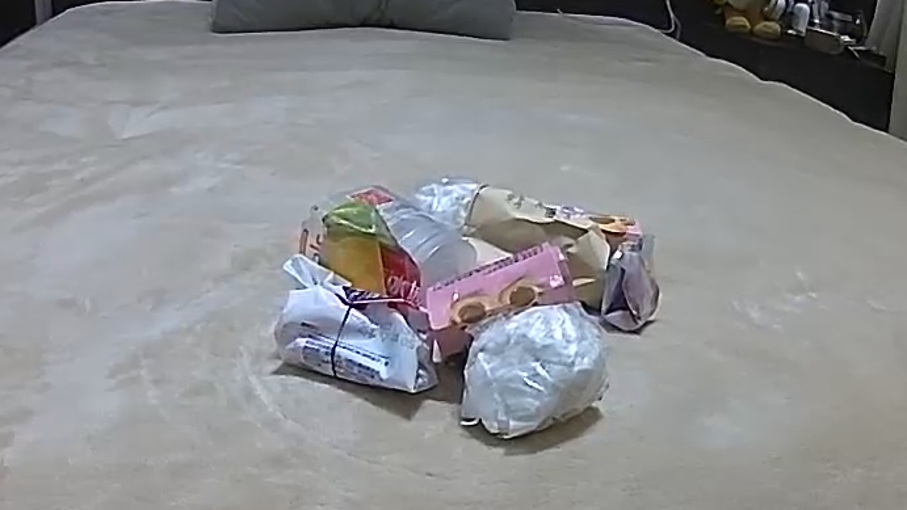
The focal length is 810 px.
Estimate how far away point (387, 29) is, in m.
1.499
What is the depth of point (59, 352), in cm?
32.9
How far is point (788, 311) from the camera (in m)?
0.494
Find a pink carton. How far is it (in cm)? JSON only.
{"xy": [532, 278], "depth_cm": 34.8}
